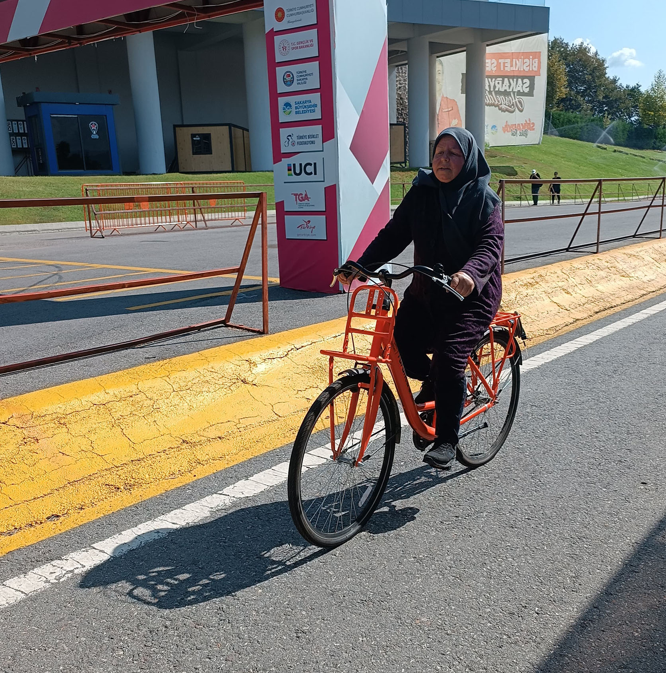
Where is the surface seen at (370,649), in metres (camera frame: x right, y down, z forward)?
(0.13, 1.08, 2.57)

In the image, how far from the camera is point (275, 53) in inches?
338

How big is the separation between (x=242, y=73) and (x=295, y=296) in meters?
47.0

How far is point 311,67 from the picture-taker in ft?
27.2

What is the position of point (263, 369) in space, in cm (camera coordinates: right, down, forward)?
(-48, 23, 520)

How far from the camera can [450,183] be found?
12.3 feet

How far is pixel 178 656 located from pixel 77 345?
4.50 m

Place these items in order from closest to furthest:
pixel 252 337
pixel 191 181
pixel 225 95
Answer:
pixel 252 337 → pixel 191 181 → pixel 225 95

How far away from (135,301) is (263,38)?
3441 centimetres

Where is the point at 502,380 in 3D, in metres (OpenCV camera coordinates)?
(1.02, 0.26, 4.46)

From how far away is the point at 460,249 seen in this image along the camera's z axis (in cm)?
381

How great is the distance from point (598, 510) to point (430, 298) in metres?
1.32

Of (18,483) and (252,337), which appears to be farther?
(252,337)

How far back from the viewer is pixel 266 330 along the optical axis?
6.28m

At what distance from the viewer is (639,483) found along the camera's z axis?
3.87 metres

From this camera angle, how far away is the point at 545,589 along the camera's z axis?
2931 mm

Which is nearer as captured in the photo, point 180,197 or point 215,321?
point 215,321

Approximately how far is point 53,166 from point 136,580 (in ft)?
123

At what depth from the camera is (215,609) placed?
285cm

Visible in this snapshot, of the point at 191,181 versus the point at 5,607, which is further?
the point at 191,181

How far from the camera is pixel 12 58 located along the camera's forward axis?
15.7 m

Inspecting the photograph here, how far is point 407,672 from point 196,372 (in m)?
2.81

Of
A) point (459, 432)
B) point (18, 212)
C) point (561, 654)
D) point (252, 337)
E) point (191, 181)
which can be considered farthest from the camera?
point (191, 181)
